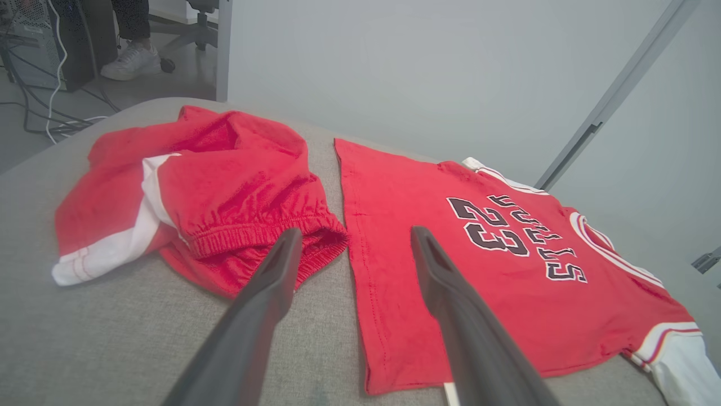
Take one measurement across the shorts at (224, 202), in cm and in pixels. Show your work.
Actual size ≈ 18.8 cm
Endpoints: (70, 192), (329, 210)
Apparent size = sqrt((329 - 70)^2 + (210 - 192)^2) = 260 px
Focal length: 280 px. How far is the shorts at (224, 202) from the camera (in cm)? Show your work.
Depth = focal length * actual size / apparent size = 280 * 18.8 / 260 = 20.2 cm
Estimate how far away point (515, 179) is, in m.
0.866
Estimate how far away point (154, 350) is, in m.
0.149
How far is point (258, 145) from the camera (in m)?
0.255
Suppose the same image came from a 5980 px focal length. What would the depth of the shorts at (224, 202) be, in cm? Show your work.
Depth = focal length * actual size / apparent size = 5980 * 18.8 / 260 = 432.4 cm
